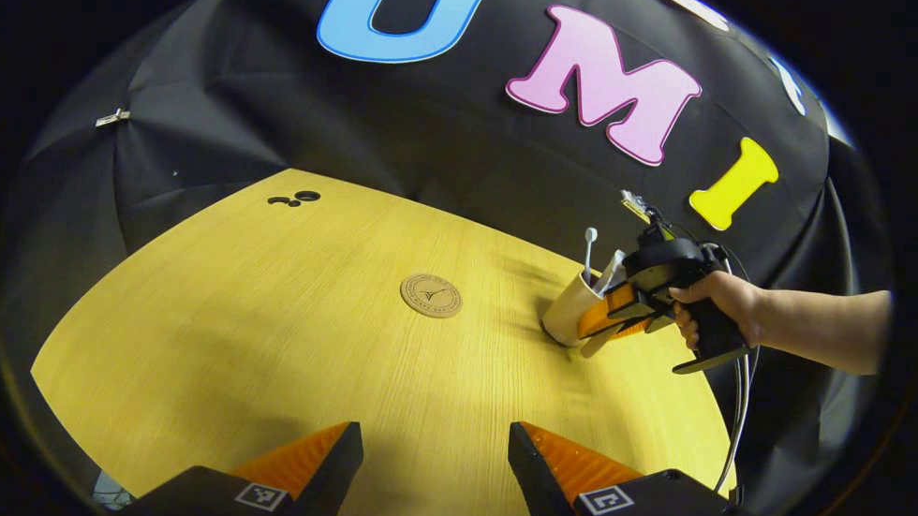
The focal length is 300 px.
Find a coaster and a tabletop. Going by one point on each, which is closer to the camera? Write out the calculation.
Coaster: pixel (431, 295), depth ≈ 42.1 cm
Tabletop: pixel (291, 365), depth ≈ 26.3 cm
Compare the depths: 26.3 < 42.1
Closer: tabletop
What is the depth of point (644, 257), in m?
0.26
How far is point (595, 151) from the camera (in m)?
0.47
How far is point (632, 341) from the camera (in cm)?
50.5
